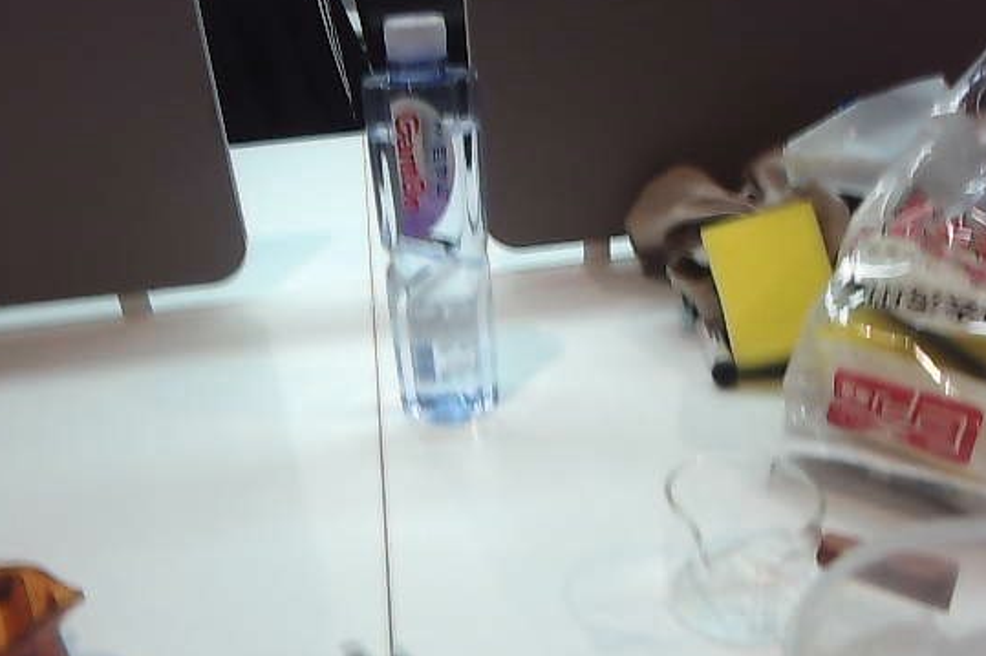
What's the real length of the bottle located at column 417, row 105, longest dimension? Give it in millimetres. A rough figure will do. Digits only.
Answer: 226
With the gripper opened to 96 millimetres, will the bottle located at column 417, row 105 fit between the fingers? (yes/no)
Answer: yes
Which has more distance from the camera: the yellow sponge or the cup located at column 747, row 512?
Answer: yellow sponge
